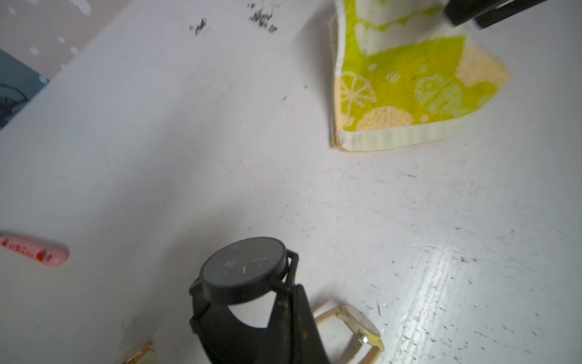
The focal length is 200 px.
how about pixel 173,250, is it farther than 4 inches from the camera Yes
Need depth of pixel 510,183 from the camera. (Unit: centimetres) 19.8 centimetres
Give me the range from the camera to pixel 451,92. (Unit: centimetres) 18.2 centimetres
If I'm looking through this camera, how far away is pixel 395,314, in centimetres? 17.6 centimetres
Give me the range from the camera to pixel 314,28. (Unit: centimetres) 27.7 centimetres
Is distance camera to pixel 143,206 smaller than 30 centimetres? Yes
